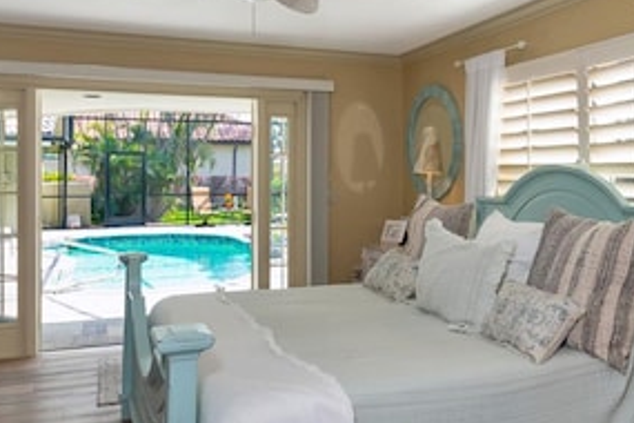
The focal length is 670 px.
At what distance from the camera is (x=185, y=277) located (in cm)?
988

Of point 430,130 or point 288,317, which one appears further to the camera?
point 430,130

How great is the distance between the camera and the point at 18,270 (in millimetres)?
5387

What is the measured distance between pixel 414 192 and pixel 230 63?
6.08 feet

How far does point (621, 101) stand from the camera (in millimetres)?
3263

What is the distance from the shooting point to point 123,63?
17.4 feet

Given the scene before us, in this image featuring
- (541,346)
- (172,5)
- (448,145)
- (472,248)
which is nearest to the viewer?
(541,346)

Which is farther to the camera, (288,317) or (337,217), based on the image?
(337,217)

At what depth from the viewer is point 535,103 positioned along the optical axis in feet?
13.0

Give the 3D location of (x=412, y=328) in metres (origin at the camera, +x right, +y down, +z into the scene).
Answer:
(0.44, 0.52, 2.98)

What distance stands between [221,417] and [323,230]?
12.5 ft

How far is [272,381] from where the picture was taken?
7.22 feet

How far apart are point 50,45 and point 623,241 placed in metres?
4.30

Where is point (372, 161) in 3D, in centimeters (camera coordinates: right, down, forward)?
(51, -45, 591)

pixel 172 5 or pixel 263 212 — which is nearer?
pixel 172 5

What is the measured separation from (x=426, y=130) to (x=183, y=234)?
25.2 feet

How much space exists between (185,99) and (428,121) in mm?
2054

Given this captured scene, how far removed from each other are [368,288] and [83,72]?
274cm

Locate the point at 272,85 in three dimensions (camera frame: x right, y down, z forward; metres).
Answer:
(-0.33, -1.03, 5.57)

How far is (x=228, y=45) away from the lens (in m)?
5.48

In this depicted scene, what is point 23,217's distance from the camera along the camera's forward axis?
5.35m

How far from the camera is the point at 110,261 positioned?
1029 centimetres

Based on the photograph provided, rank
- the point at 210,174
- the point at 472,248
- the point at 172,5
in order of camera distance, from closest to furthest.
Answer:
the point at 472,248 → the point at 172,5 → the point at 210,174
